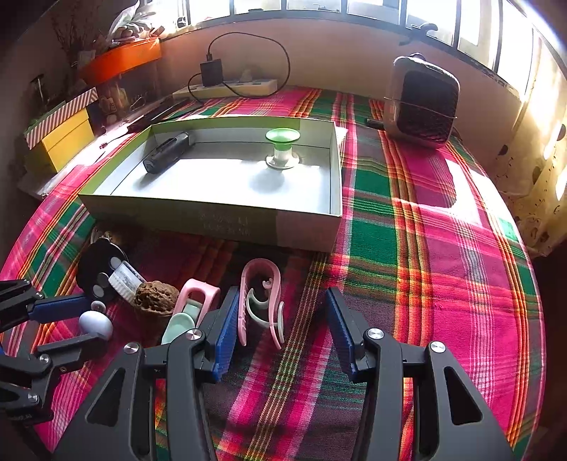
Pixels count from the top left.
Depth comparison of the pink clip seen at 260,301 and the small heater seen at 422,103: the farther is the small heater.
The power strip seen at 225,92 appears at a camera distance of 396 millimetres.
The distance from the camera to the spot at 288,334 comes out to 115 millimetres.
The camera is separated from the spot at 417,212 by 175 millimetres.
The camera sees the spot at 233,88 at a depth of 387 millimetres.
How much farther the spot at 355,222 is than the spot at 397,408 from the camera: 126 millimetres.
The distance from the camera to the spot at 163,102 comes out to 454 millimetres.
